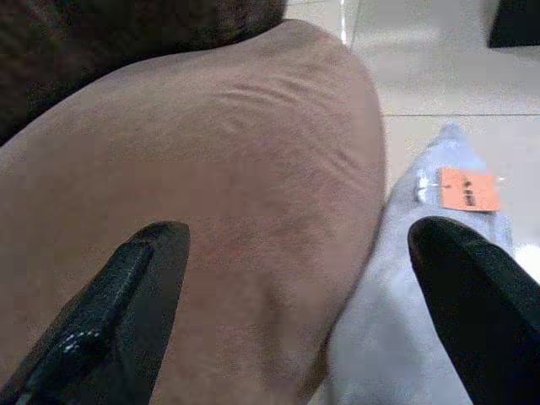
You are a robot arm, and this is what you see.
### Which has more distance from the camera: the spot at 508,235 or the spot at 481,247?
spot at 508,235

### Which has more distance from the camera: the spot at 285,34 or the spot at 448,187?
spot at 285,34

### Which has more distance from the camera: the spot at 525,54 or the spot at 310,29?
spot at 525,54

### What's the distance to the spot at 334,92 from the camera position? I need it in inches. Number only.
13.7

